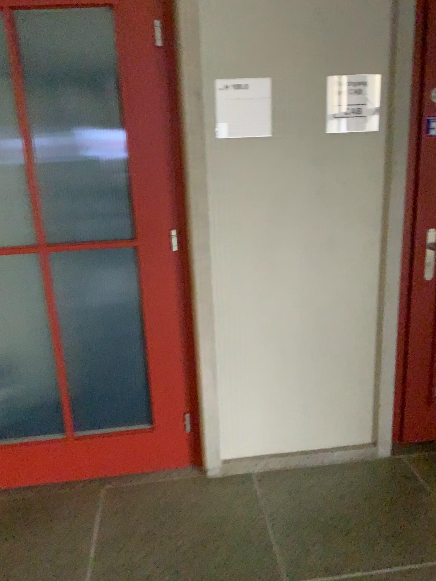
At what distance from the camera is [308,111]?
188cm

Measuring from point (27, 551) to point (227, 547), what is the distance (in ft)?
2.50

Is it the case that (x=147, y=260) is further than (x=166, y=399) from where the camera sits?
No

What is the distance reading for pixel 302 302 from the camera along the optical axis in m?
2.09

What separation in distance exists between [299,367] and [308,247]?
0.55m

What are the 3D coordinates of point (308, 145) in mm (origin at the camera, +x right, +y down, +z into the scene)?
(364, -551, 1913)

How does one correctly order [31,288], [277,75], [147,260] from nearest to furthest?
[277,75]
[147,260]
[31,288]

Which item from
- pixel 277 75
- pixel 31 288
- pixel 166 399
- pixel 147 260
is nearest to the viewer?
pixel 277 75

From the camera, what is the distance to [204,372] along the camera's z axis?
210cm

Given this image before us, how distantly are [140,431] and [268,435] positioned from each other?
588mm

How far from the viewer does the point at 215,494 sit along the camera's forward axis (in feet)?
6.94

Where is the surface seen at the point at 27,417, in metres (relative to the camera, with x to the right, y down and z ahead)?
(-0.98, 0.69, 2.49)

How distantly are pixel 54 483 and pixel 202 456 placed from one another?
0.69 m

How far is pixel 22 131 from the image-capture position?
1.83 m

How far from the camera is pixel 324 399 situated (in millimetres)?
2225

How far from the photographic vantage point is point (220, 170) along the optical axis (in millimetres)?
1902

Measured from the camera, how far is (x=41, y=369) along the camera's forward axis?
2.93 metres

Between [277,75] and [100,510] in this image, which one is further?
[100,510]

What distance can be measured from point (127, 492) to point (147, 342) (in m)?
0.68

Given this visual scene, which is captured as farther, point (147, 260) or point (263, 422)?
point (263, 422)

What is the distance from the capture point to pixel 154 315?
2.08 m

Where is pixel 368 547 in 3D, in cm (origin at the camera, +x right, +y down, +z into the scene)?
(56, 97, 179)

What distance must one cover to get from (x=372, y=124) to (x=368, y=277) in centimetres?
63
